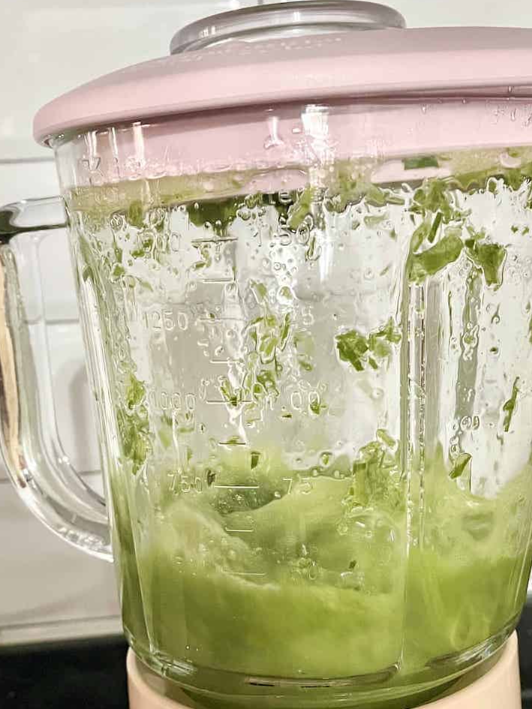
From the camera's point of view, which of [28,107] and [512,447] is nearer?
[512,447]

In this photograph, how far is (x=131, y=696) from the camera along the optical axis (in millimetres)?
417

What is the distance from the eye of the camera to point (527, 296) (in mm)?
384

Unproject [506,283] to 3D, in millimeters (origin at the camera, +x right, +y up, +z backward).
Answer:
(96, 28, -377)

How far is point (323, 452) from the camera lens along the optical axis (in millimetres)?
375

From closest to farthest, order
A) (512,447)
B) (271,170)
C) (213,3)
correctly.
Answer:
(271,170) < (512,447) < (213,3)

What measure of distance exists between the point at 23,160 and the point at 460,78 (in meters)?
0.41

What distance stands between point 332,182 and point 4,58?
1.22 feet

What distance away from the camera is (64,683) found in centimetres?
67

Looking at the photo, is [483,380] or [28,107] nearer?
[483,380]

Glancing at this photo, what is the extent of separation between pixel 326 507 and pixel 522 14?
43cm

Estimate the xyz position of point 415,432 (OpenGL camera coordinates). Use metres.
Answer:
(0.06, -0.03, -0.38)

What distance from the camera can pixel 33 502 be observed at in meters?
0.47

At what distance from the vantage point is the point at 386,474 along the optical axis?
1.24ft

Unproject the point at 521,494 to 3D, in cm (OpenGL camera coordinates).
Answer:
(11, -6, -41)

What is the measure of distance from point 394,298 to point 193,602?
150mm

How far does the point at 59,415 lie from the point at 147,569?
274 millimetres

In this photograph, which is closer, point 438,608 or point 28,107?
point 438,608

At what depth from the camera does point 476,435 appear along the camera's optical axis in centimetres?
39

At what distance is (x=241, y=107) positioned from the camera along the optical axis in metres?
0.32

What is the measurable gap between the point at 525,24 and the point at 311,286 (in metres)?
0.38

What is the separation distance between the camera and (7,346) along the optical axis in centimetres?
46

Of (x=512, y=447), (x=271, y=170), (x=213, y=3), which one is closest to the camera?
(x=271, y=170)
